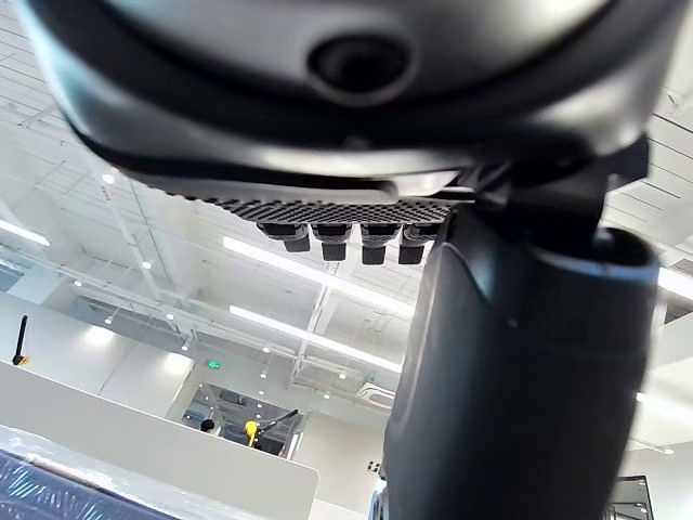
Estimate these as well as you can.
- how far away is the spot at 375,237 from the spot at 205,137
[inches]
- 4.4 inches
- Distance to the spot at 375,237 exceeds distance to the spot at 598,347 by how much? [inches]
- 4.4 inches
- Does the spot at 545,54 fall at a range of less than 2 inches from the camera?
- yes
- Tell me how far into the scene the spot at 593,132 sits, measured from the camera. [inches]
- 1.6 inches
- How far is the spot at 573,389 from where the picture was taken? [inches]
- 1.6 inches
- What's the distance from my viewpoint to the spot at 205,137? [inches]
- 1.7 inches
- Does the gap between the lens and the spot at 402,391 exceed 5 inches?
- no
- If you measured straight from the spot at 402,391 to the spot at 598,347 with a ruler, what would you get? [inches]
- 1.3 inches
